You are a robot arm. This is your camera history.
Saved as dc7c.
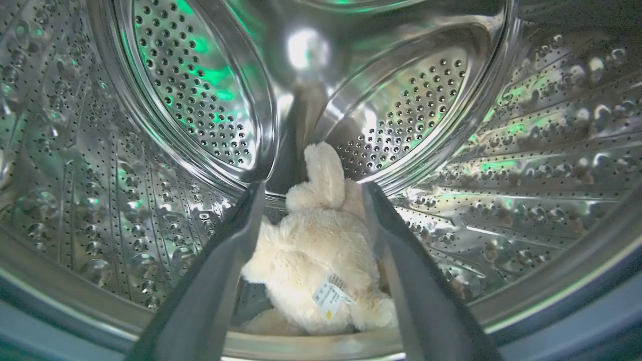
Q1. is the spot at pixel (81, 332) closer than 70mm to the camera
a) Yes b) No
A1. b

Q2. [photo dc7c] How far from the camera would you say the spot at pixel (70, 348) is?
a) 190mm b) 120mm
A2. b

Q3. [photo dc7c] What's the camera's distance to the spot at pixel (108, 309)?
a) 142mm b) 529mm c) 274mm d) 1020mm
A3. a

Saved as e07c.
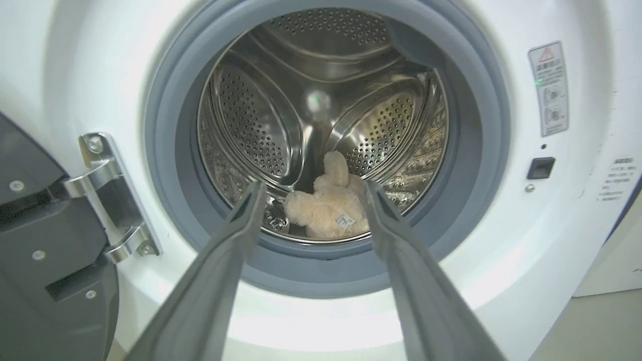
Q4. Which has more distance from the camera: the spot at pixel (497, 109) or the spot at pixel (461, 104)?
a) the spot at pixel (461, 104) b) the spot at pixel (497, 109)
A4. a

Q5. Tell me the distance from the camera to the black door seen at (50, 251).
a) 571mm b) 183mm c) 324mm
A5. b

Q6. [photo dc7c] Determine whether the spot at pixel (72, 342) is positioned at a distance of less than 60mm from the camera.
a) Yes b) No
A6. b

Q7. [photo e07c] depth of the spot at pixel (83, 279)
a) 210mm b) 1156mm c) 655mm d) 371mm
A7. a

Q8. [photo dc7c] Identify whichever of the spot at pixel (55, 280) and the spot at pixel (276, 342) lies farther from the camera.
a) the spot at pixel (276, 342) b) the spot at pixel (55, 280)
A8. a

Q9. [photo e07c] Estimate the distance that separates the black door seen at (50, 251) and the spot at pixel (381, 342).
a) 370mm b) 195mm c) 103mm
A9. a

